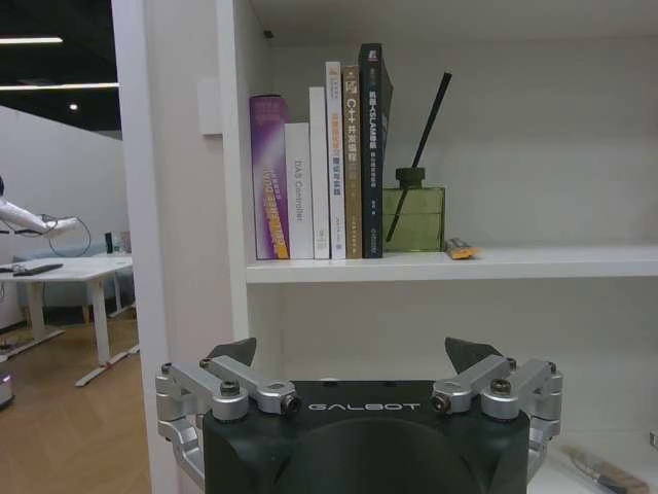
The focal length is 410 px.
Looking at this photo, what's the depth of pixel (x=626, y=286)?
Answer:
roughly 69.1 cm
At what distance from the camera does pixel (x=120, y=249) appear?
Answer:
roughly 426.7 cm
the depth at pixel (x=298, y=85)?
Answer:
roughly 66.7 cm
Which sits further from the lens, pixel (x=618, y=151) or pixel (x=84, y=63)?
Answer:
pixel (x=84, y=63)
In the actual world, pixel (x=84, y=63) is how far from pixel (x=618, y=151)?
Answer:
roughly 618.5 cm
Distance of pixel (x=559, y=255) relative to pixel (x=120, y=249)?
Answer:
roughly 452.1 cm
